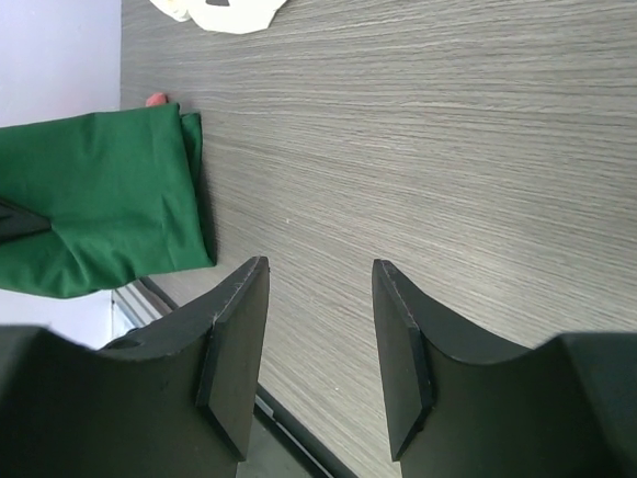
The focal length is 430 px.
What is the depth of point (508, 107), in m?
0.224
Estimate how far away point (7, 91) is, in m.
0.608
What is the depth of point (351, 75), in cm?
30.7
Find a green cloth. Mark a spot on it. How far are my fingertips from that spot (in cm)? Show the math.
Where the fingertips would meet: at (319, 266), depth: about 14.9 cm
Green cloth: at (112, 177), depth: about 47.2 cm
Ahead = object depth - fingertip depth = 47.2 - 14.9 = 32.3 cm
Right of the fingertips: about -23.5 cm
Down from the fingertips: about -5.9 cm
Distance = sqrt(ahead^2 + right^2 + down^2) = sqrt(32.3^2 + (-23.5)^2 + (-5.9)^2) = 40.4 cm
